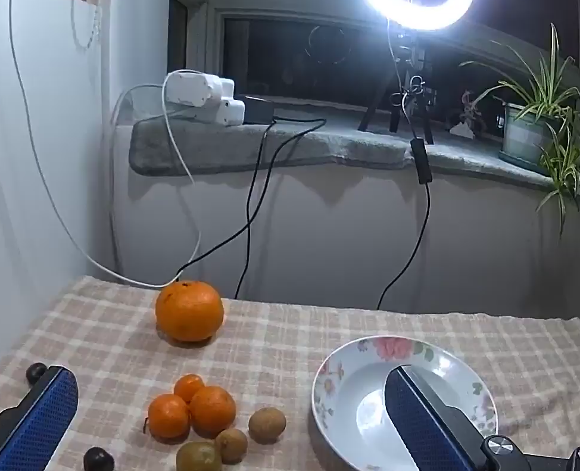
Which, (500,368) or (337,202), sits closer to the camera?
(500,368)

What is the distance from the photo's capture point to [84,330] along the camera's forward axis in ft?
1.168

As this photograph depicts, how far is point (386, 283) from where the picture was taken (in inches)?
24.61

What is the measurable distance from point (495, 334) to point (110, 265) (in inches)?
24.62

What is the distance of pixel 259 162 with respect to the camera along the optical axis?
0.535 metres

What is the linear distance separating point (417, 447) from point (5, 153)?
408 mm

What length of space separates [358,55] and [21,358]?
1307 millimetres

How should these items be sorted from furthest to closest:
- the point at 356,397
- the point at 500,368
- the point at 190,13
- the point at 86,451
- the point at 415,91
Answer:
the point at 190,13, the point at 415,91, the point at 500,368, the point at 356,397, the point at 86,451

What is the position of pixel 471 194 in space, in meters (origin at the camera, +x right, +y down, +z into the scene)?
(0.308, -0.072, 0.562)

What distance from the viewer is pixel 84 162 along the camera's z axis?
0.464 m

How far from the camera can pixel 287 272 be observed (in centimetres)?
61.8

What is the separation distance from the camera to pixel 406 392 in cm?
9.3

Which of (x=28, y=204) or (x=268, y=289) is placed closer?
(x=28, y=204)

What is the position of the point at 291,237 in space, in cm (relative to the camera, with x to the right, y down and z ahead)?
(0.2, 0.3, 59.3)

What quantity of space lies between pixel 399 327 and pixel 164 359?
28.3cm

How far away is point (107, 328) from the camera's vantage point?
1.203 feet

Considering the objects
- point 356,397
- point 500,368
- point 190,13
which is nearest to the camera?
point 356,397

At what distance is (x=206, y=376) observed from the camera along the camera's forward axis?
0.329 m

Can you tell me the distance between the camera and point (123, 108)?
1.772 ft

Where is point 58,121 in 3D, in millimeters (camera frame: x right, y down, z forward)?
(-284, -151, 379)

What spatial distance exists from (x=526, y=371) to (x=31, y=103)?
0.671 m

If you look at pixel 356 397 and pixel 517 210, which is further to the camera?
pixel 517 210

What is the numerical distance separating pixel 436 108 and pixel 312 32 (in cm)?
51.6
